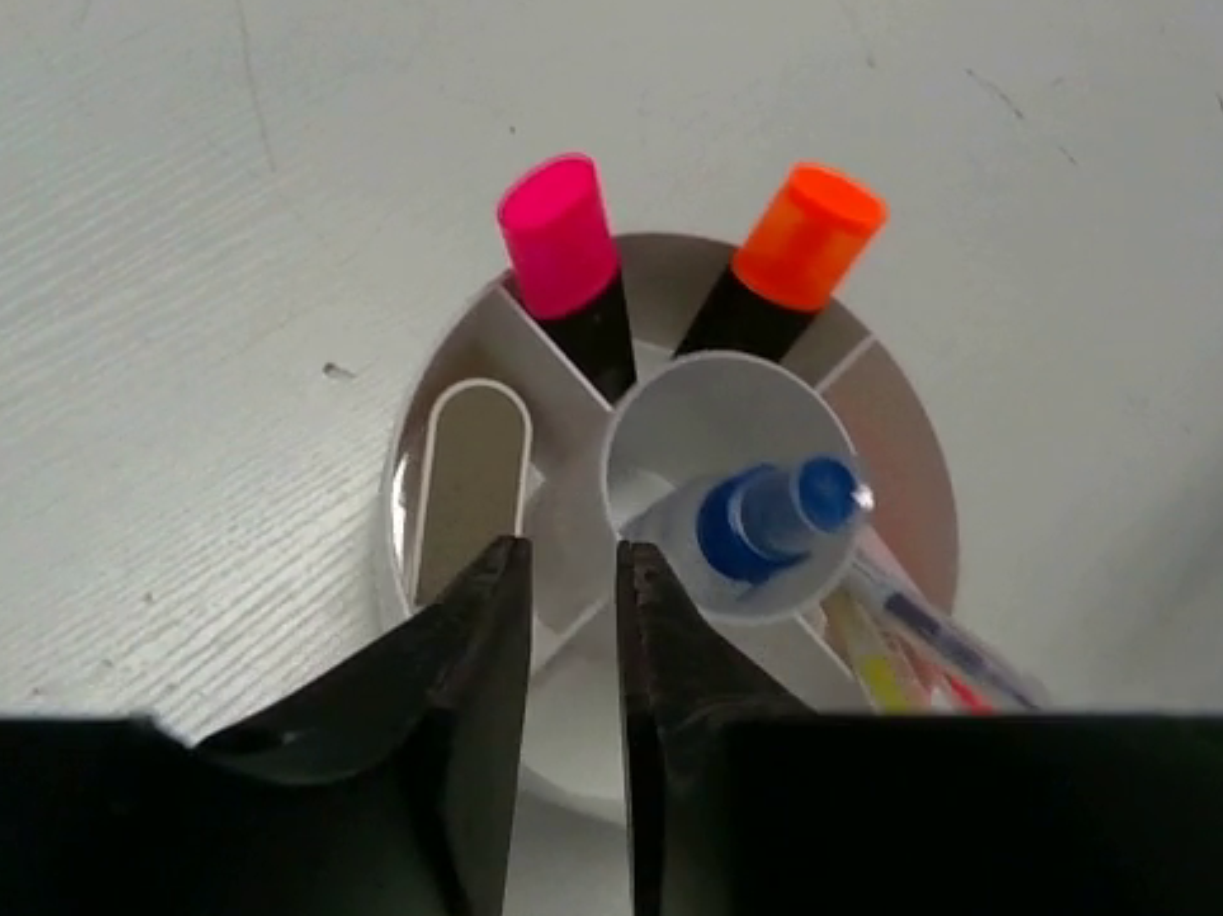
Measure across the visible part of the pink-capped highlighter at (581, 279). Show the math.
Real span ≈ 2.5 cm
Edge pixels: (518, 295), (620, 270)
Span in pixels = √((620 - 518)² + (295 - 270)²) = 105 px
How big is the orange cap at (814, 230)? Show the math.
Real span ≈ 3.5 cm
Edge pixels: (769, 299), (848, 180)
Span in pixels = √((848 - 769)² + (299 - 180)²) = 143 px
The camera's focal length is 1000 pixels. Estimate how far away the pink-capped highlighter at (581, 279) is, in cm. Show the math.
Distance = focal length · real span / span in pixels = 1000 · 2.5 / 105 = 23.8 cm
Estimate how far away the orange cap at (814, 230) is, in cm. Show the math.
Distance = focal length · real span / span in pixels = 1000 · 3.5 / 143 = 24.5 cm
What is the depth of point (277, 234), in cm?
33.0
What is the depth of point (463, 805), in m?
0.080
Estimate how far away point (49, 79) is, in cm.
32.3
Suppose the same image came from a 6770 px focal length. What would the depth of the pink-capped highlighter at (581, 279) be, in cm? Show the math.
Distance = focal length · real span / span in pixels = 6770 · 2.5 / 105 = 161.2 cm
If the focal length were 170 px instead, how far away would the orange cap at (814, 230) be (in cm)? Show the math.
Distance = focal length · real span / span in pixels = 170 · 3.5 / 143 = 4.2 cm
